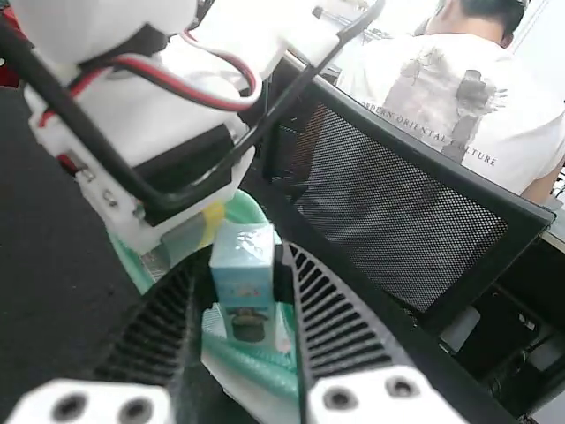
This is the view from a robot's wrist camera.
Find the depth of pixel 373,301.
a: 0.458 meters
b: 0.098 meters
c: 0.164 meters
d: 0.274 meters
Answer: a
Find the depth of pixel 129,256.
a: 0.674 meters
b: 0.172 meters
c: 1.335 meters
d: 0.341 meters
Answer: b
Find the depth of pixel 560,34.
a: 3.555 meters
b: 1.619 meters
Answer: b
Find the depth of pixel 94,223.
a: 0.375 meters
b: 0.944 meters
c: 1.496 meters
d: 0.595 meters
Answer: a
